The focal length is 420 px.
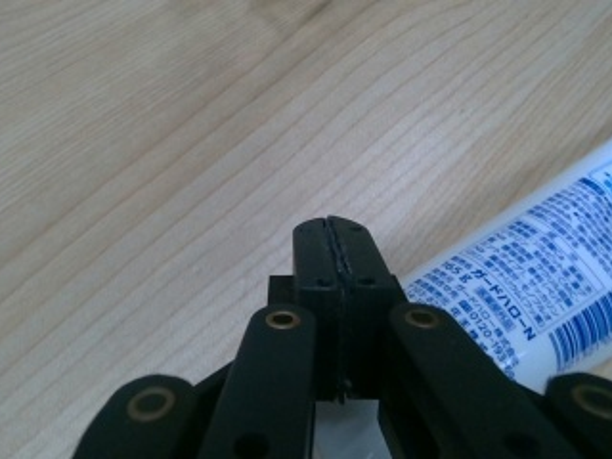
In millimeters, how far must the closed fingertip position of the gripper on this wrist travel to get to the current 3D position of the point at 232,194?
47

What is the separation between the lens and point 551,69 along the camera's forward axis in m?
0.163

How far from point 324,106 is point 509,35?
0.266 feet

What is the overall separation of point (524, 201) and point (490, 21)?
80mm

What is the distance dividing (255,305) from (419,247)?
0.187 feet

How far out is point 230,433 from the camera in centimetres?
4.9

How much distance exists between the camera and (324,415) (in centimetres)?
10.7

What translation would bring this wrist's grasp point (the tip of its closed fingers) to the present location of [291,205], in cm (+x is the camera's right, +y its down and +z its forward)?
(-0.8, -1.6, 3.0)

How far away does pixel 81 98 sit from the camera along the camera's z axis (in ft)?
0.518

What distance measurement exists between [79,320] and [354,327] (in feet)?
0.321

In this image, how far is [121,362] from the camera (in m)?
0.126

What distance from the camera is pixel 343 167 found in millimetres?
149

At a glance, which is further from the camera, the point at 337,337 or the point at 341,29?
the point at 341,29

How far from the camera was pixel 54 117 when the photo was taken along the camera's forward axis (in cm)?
15.5

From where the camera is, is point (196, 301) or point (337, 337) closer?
point (337, 337)

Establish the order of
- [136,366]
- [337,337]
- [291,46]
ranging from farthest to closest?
[291,46], [136,366], [337,337]

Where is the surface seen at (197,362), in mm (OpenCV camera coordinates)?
(-33, 41, 126)

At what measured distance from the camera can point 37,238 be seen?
139 millimetres

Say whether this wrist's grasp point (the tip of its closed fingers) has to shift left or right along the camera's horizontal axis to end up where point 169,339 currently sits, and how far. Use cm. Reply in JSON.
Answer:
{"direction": "left", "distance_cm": 4.6}

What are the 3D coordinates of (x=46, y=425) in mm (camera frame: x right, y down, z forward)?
(-78, 59, 119)

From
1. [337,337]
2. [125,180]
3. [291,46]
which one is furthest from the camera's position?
[291,46]

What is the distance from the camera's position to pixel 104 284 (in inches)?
5.27

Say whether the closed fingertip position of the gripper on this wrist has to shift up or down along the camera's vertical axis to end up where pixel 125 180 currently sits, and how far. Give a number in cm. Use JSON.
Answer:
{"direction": "up", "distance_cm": 2.5}

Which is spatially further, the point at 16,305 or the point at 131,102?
the point at 131,102

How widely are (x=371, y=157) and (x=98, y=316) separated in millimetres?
107

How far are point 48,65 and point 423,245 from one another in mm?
163

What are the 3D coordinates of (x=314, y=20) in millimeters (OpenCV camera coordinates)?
(3, -86, 171)
